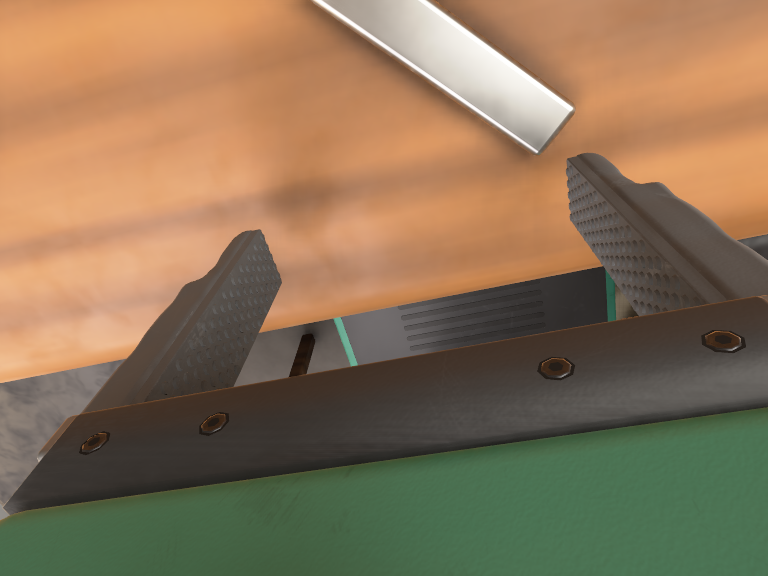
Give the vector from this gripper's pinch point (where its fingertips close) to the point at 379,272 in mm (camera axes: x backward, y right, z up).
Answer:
(-37, -13, -16)

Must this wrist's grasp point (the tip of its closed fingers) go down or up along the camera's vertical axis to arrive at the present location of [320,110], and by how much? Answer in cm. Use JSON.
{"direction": "up", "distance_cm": 4.3}

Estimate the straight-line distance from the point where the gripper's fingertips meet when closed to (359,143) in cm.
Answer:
3.9

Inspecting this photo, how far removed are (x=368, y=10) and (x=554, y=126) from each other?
7.5 cm

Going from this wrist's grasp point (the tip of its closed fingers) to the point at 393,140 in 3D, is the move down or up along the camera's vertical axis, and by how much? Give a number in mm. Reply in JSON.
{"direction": "up", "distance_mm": 33}

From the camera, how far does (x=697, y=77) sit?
6.90 inches

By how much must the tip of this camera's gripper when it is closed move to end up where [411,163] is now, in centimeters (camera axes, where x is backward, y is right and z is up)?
(-1.1, 0.0, 2.5)

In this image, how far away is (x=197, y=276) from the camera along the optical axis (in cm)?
22.6

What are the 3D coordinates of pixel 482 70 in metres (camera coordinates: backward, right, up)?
(-0.170, 0.034, 0.074)

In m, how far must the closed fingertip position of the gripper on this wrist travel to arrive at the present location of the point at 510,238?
0.050

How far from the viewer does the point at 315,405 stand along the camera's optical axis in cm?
7.3

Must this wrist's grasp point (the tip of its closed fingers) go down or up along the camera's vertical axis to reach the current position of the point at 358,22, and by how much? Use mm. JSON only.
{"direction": "up", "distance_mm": 64}

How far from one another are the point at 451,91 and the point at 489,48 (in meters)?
0.018

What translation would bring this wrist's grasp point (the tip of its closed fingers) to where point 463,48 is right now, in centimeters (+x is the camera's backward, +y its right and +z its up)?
(1.7, 1.6, 5.7)

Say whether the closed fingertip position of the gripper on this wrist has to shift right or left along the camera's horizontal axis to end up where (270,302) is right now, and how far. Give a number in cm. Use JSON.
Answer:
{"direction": "left", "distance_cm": 5.2}

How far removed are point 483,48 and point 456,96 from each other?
17 millimetres

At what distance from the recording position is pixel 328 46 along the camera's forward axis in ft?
0.577

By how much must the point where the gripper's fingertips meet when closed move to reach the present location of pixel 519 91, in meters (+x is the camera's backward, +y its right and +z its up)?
(0.011, 0.036, 0.045)

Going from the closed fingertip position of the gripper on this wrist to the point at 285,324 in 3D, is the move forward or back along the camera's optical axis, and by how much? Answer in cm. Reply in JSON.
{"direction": "forward", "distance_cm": 6.0}

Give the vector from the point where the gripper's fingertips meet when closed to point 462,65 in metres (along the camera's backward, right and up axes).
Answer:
(0.014, 0.016, 0.052)
